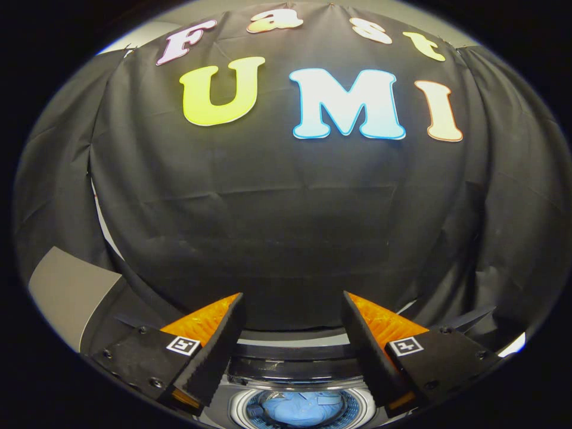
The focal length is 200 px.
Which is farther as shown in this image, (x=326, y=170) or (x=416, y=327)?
(x=326, y=170)

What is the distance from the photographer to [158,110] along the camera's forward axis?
51.1 cm

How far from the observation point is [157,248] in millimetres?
690

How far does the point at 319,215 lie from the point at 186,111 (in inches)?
25.15

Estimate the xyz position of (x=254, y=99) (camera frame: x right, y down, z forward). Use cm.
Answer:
(-10.6, -41.9, 51.5)

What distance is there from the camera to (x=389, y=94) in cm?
43.2

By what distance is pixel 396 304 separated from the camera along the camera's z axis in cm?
77.7

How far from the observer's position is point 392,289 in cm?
73.2

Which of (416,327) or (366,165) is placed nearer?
(416,327)

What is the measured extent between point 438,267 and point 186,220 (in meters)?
1.10

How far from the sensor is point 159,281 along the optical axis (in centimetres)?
74.7

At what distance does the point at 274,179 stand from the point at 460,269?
36.27 inches

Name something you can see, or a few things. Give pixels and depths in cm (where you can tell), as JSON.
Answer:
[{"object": "dark glossy band", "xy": [294, 364]}, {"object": "flat grey panel", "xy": [70, 292]}, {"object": "draped black cloth wall", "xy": [294, 238], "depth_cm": 67.2}, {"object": "crumpled pale blue garment", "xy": [302, 407]}]

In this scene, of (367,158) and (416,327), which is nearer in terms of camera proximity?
(416,327)

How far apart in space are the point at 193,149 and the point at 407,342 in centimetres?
72.0

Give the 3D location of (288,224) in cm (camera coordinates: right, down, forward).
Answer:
(0.9, 4.0, 65.6)

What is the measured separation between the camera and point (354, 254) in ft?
2.21

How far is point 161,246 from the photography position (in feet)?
2.26
